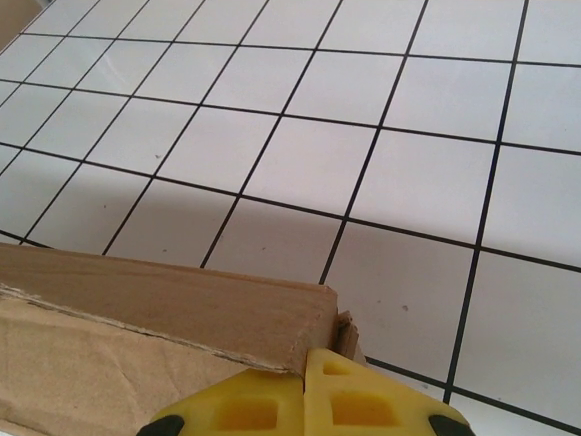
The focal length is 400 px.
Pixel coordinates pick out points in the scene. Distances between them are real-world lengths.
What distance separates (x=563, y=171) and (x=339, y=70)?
0.747ft

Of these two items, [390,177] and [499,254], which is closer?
[499,254]

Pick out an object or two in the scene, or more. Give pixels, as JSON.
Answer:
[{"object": "box", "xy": [157, 305]}]

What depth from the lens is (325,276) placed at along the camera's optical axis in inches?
11.63

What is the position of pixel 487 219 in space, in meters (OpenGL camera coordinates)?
(0.146, -0.001, -0.290)

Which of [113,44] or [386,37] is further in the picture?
[113,44]

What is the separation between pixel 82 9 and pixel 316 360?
728mm

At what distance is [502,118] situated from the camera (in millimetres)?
334

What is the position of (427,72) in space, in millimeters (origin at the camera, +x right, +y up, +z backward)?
(133, 141, -383)

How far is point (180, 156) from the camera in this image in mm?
400

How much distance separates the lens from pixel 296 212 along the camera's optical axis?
332 millimetres

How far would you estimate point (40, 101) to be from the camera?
513 millimetres

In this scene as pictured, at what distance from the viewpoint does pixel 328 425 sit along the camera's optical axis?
0.06m

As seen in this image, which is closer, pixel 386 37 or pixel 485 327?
pixel 485 327

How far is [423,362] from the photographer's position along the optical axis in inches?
9.78

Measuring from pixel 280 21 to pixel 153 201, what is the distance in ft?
0.90

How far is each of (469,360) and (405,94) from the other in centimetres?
24.5

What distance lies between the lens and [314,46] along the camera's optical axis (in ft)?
1.45
